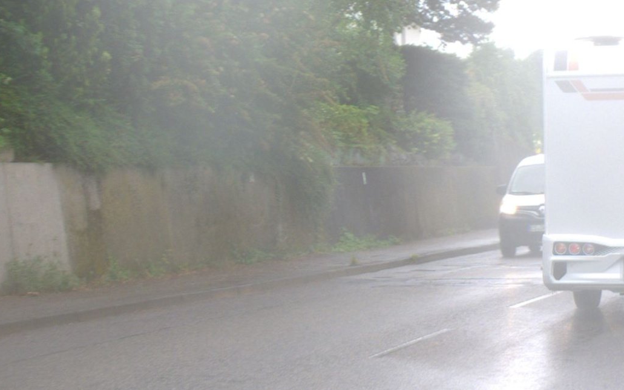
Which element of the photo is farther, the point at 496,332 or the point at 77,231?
the point at 77,231

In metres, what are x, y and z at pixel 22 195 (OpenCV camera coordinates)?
(-3.36, 0.01, 24.07)

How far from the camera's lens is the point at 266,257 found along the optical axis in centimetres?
3181

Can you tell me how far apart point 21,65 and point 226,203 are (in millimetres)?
5837

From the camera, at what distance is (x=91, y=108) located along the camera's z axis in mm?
26036

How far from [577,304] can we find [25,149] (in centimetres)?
856

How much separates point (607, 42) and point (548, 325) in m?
3.14

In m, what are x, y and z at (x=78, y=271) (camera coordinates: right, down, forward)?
(-2.76, 0.90, 24.63)

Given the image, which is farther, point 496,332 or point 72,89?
point 72,89

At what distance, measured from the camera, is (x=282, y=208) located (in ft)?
110

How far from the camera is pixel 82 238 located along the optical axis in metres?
25.6

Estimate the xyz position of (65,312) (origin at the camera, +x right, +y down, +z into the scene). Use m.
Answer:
(-2.36, 1.11, 19.86)

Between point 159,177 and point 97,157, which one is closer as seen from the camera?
point 97,157

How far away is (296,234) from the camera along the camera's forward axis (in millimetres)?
33739

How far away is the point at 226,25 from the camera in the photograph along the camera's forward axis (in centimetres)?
2927

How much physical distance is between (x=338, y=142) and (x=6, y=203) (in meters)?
10.6

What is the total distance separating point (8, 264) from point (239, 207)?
8445mm

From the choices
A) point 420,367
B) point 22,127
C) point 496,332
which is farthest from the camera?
point 22,127

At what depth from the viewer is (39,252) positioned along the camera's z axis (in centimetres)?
2431

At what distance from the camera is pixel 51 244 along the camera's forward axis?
2462 cm

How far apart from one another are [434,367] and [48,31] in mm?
11678

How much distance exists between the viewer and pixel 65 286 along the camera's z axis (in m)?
24.5

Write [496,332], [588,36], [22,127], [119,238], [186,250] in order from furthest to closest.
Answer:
1. [186,250]
2. [119,238]
3. [22,127]
4. [588,36]
5. [496,332]
